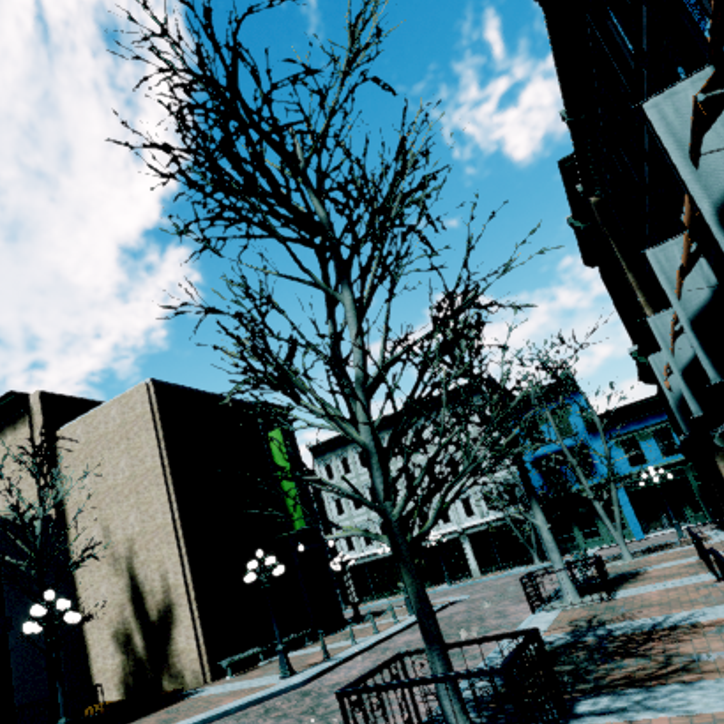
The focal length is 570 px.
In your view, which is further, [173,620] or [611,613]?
[173,620]

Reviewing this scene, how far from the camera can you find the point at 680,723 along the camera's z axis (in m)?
6.15

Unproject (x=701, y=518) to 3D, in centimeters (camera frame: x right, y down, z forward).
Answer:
(1970, 963, 3607)

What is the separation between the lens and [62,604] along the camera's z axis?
37.9 feet

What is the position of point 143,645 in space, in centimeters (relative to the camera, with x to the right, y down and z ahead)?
(-836, 1083, 1949)

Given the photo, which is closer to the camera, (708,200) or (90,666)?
(708,200)

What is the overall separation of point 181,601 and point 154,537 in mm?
2666

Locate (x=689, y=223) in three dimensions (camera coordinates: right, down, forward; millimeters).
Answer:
(4209, -1742, 8449)

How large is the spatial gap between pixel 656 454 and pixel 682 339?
79.4 feet

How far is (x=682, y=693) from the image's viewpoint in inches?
275

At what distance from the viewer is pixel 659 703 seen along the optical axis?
678cm

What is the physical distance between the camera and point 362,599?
4341cm

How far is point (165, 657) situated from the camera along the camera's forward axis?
1898 centimetres

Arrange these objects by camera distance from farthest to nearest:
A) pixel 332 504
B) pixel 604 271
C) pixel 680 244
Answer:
1. pixel 332 504
2. pixel 604 271
3. pixel 680 244

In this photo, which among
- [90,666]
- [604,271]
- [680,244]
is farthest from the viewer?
[604,271]

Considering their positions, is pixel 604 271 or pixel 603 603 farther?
pixel 604 271

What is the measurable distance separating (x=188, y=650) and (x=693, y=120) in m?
20.0

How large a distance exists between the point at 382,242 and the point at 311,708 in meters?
9.80

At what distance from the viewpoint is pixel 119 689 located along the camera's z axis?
64.1ft

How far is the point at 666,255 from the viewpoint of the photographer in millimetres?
12156

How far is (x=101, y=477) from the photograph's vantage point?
2214cm

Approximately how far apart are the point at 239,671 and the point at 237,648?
2.77 ft

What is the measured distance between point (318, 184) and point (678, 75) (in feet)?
19.9
